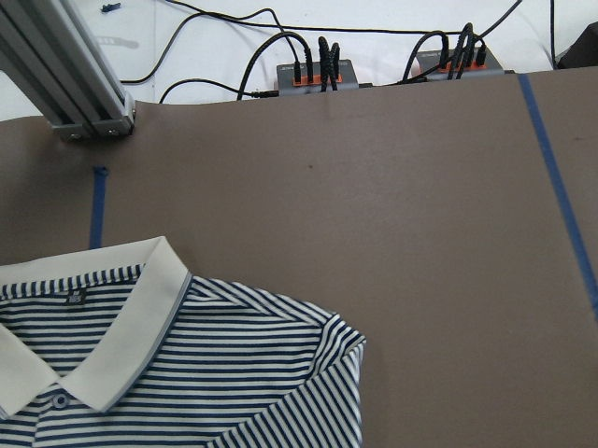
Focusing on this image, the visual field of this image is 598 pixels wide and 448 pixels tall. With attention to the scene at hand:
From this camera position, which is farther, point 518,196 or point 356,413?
point 518,196

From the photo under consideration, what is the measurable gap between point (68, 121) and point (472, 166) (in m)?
0.353

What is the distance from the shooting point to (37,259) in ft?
1.138

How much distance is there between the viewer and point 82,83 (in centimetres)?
33.0

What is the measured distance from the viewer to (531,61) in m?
0.550

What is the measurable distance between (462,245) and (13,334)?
14.32 inches

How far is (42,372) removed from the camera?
316mm

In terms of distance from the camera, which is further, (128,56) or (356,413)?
(128,56)

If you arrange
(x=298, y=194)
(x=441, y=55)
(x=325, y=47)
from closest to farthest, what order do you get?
(x=298, y=194), (x=325, y=47), (x=441, y=55)

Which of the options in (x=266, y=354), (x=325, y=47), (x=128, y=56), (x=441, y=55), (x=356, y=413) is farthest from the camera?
(x=128, y=56)

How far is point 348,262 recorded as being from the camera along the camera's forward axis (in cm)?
35.5

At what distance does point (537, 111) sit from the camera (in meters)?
0.406

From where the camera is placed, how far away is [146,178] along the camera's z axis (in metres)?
0.381

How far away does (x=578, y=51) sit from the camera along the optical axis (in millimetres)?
513

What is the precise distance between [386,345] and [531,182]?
195 mm

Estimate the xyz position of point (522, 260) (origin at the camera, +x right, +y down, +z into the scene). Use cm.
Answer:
(18.3, 3.1, 35.4)

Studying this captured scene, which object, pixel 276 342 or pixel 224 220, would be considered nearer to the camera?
pixel 276 342

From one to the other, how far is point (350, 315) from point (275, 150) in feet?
0.527

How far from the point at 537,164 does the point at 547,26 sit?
30.3 cm

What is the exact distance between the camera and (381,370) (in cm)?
32.6

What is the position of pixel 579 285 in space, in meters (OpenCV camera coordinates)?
(0.225, 0.050, 0.347)

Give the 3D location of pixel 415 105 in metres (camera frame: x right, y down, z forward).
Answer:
(0.109, -0.111, 0.409)

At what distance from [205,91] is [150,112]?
0.156 m
